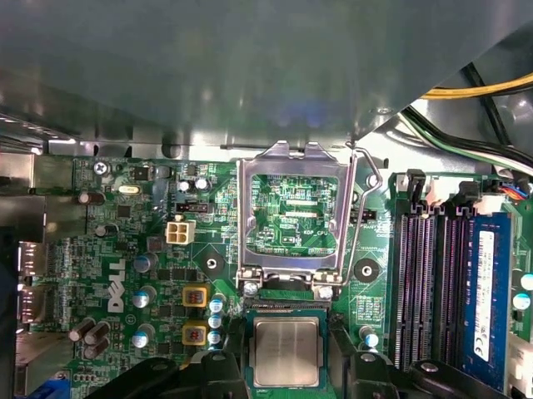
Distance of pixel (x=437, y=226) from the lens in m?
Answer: 0.155m
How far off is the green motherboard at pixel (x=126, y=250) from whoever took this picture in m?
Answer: 0.161m
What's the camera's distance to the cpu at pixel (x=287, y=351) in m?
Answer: 0.150m
